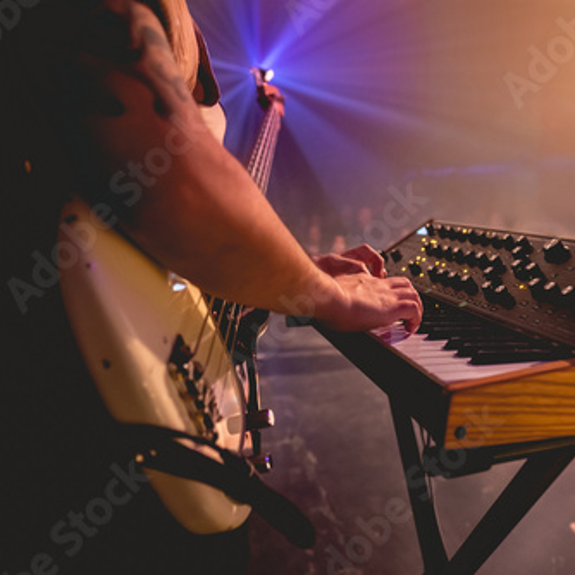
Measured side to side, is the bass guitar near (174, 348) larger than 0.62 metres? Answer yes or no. no
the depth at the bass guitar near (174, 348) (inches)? approx. 34.2 inches
